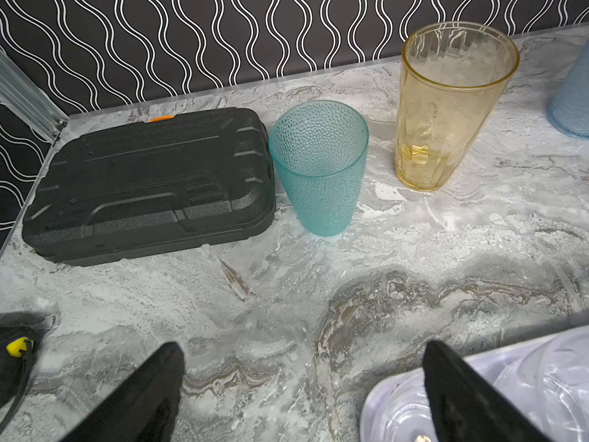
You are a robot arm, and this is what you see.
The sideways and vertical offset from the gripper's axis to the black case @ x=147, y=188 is 0.155 meters to the left and 0.038 meters down.
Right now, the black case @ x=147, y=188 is 0.253 meters from the gripper tips.
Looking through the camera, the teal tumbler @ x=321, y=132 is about 0.265 meters away.
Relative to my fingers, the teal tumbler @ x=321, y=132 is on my right.
